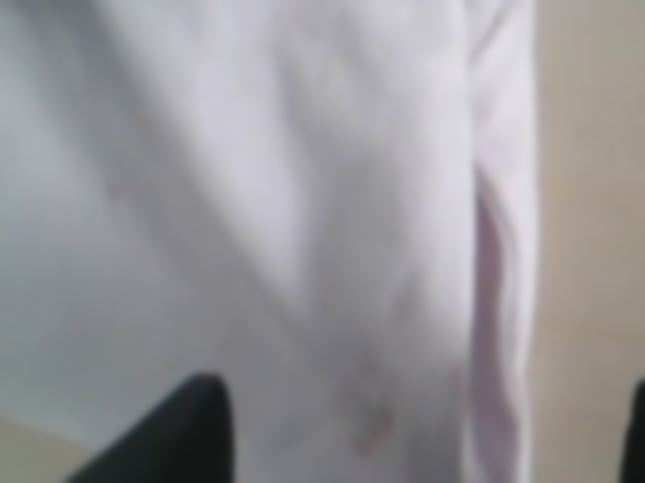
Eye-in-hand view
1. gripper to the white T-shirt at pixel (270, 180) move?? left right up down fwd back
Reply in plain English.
To bring the fingertips to the white T-shirt at pixel (270, 180), the gripper must move 2.8 centimeters left, 2.5 centimeters up and 4.1 centimeters forward.
